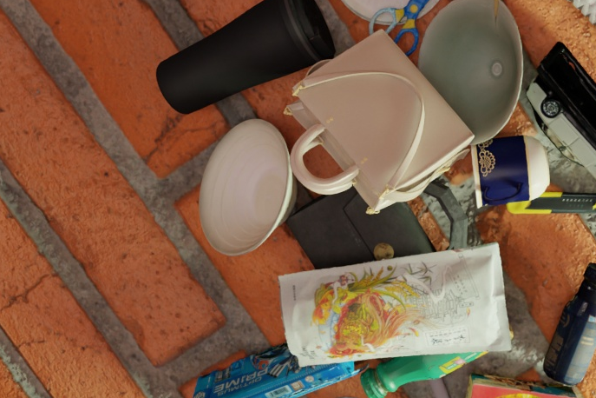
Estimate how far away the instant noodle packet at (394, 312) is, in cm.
96.4
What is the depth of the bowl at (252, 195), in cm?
102.1
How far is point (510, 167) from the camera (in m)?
0.925
